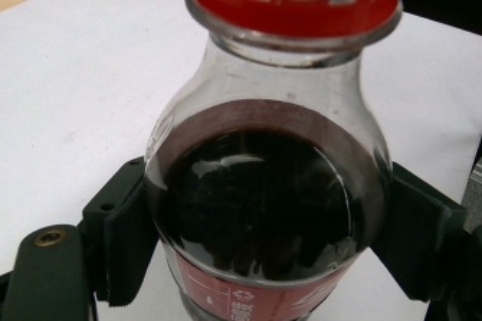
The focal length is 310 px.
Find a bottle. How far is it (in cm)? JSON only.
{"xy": [268, 161], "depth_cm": 6.5}
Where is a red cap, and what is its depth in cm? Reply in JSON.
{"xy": [292, 17], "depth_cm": 5.0}
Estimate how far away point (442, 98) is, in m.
0.299
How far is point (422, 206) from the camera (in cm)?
7.9
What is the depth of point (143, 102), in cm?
27.8
